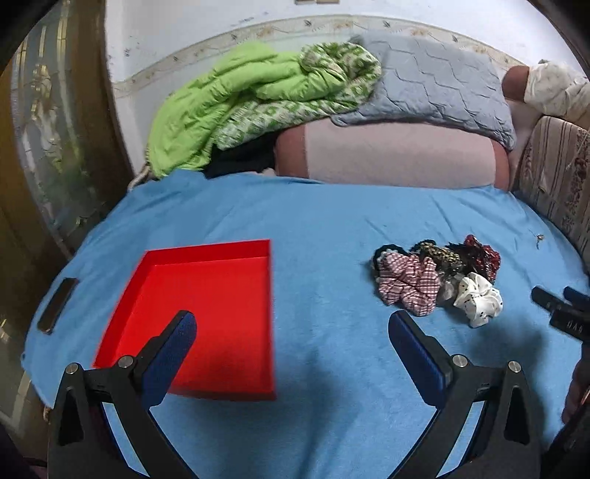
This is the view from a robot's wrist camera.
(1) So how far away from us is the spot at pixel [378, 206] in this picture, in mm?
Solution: 481 mm
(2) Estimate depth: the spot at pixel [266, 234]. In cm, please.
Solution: 42.7 cm
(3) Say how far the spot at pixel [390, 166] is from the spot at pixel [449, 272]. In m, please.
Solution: 0.410 m
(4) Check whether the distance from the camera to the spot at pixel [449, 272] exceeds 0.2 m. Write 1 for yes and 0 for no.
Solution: 1
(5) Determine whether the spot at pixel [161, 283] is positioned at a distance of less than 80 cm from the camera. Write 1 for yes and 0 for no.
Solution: 1
